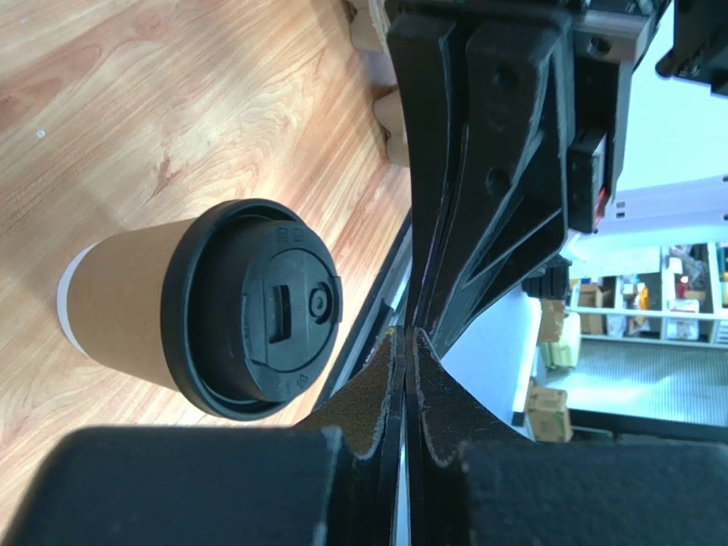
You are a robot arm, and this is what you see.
Q1. depth of pixel (288, 62)
[inches] Roughly is fine.
A1. about 14 inches

Q2. Along the viewing direction, how far away is pixel (95, 216) in inches? Roughly is fine.
A2. about 9 inches

Q3. Which is farther away in this picture, pixel (512, 242) or pixel (705, 305)?
A3. pixel (705, 305)

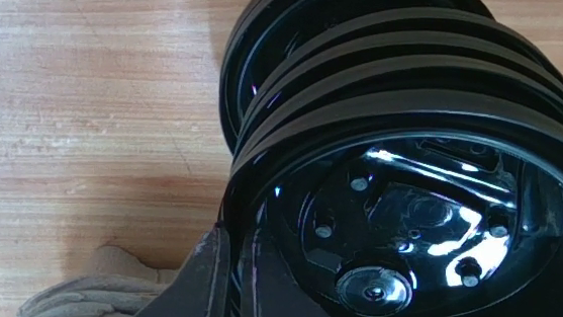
Q4. depth of pixel (57, 152)
[inches] Roughly is fine.
A4. about 10 inches

Q5. Along the viewing direction, how far away is pixel (425, 156) in inches? Roughly is fine.
A5. about 6 inches

Q6. Which is farther away in this picture, pixel (531, 35) or pixel (365, 30)?
A6. pixel (531, 35)

